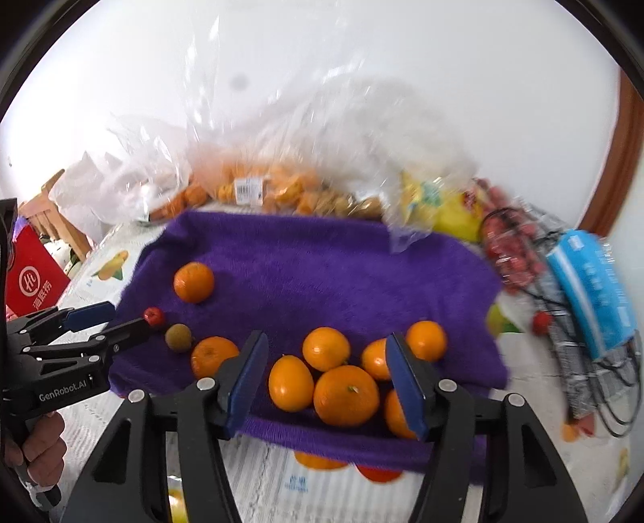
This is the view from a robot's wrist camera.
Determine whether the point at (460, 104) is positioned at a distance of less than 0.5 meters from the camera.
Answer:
yes
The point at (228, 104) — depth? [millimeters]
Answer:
It's about 326 millimeters away.
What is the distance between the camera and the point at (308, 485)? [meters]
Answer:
Its depth is about 0.125 meters.
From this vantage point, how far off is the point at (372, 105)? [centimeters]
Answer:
Close to 30.0 centimeters.
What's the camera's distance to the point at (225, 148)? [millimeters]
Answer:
It's 249 millimeters away.
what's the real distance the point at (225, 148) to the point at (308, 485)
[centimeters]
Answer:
Approximately 33.8 centimeters.
